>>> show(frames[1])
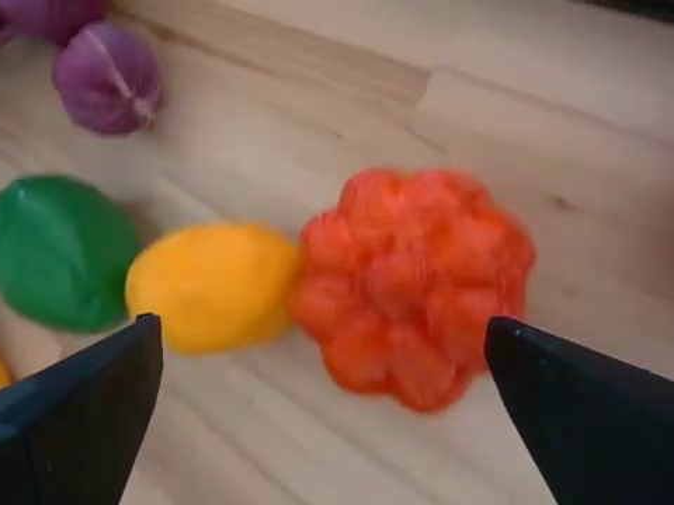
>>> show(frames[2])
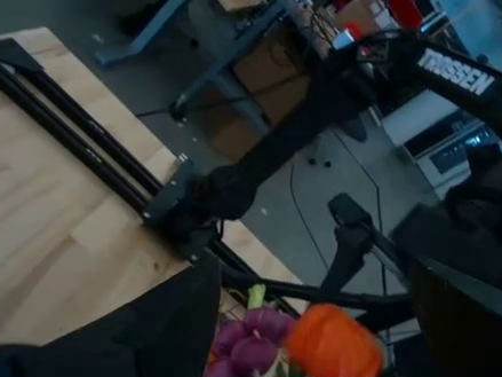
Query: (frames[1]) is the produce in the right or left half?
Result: left
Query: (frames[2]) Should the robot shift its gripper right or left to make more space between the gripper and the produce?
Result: left
